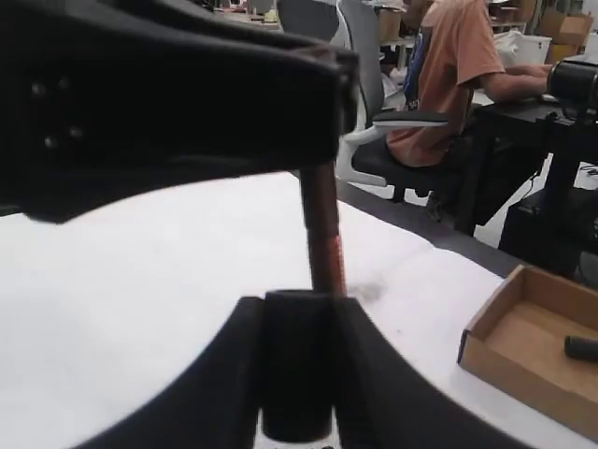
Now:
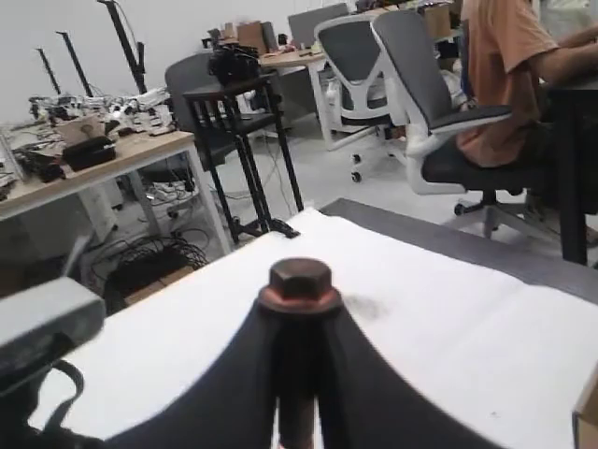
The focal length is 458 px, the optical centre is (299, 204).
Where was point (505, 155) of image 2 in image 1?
[428, 159]
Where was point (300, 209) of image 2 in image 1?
hidden
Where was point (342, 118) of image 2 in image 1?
hidden
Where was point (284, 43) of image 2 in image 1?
[236, 2]
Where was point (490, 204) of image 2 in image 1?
[398, 201]
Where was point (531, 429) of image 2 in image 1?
[424, 344]
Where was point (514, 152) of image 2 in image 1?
[437, 158]
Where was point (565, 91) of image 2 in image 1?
[489, 112]
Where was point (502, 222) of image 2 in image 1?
hidden
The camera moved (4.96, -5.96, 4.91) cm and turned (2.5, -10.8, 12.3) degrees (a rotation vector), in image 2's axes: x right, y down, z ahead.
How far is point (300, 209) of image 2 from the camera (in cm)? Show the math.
In image 1: hidden, so can't triangulate
Depth by eye ≈ 252.9 cm
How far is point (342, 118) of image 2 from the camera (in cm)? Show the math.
In image 1: hidden, so can't triangulate
Depth by eye ≈ 309.5 cm
